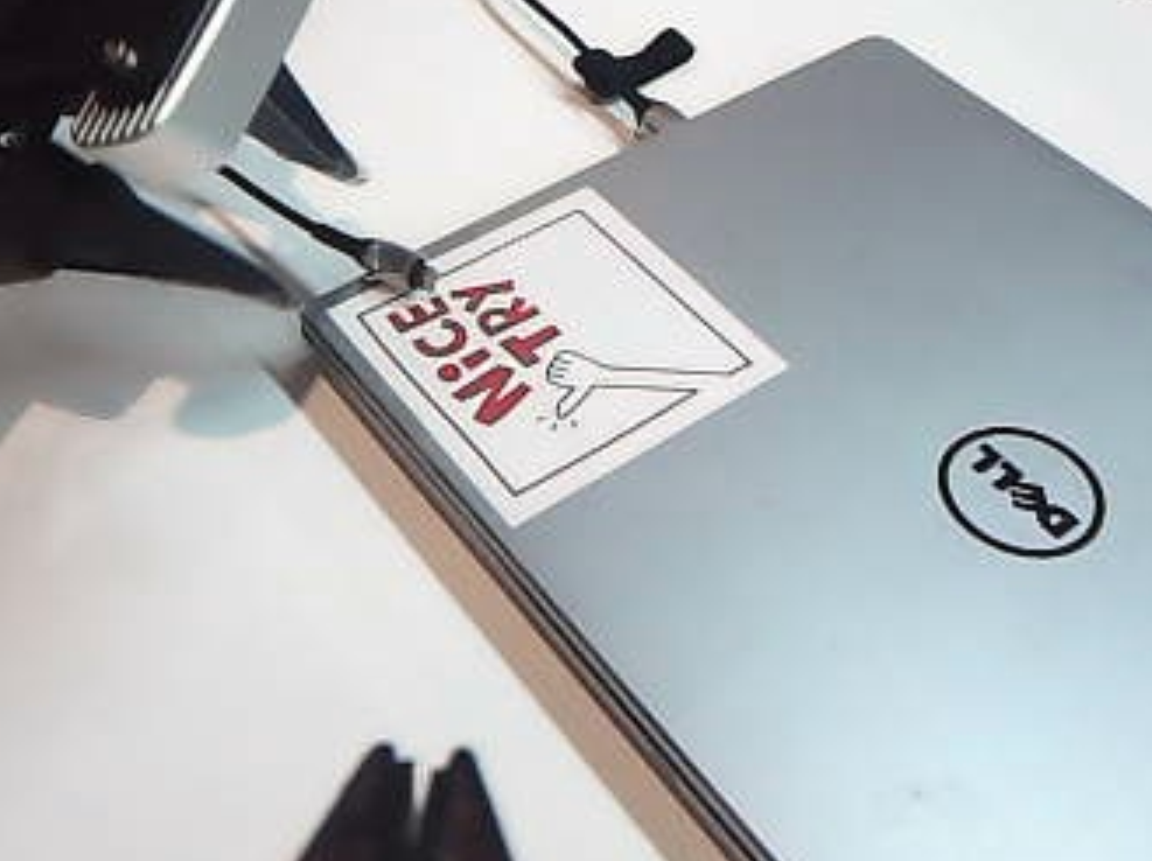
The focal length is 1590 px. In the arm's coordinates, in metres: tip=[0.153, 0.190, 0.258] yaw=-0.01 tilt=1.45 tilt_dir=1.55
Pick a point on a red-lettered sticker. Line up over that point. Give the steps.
Red-lettered sticker: at (547, 351)
Going straight down, the gripper lands: below the image
Error right in the image ≈ 0.012 m
Error up in the image ≈ 0.256 m
Image right, in the arm's axes = (cos(yaw), sin(yaw)) = (cos(-0.01), sin(-0.01)) = (1.000, -0.010)
Image up, in the arm's axes = (-sin(yaw), cos(yaw)) = (0.010, 1.000)
Move = error right × image right + error up × image up = 0.012 × (1.000, -0.010) + 0.256 × (0.010, 1.000) = (0.015, 0.256) m
Target = tip + move = (0.153, 0.190) + (0.015, 0.256) = (0.168, 0.446) m
Length of the move = √(0.015² + 0.256²) = 0.256 m
Already lined up (within 0.02 m)? 0.256 ≥ 0.02, so no
